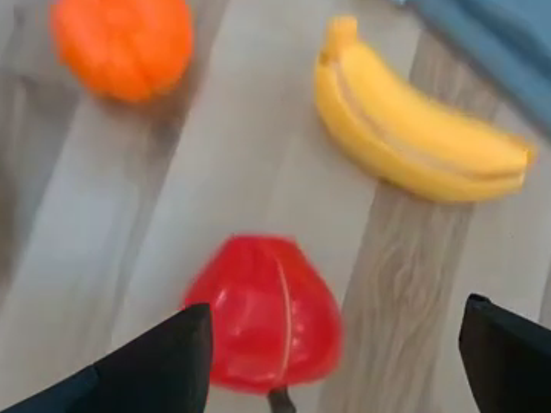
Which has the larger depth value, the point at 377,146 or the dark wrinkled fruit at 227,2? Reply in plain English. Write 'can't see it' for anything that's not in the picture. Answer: can't see it
The point at 346,115 — depth (cm)? Reply in plain English. Answer: Looks like 19.3 centimeters.
What's the distance from my viewpoint to the fruit at 259,331 (cm)? Reply in plain English. Write 'can't see it' for anything that's not in the picture. Answer: Somewhere near 15.6 centimeters.
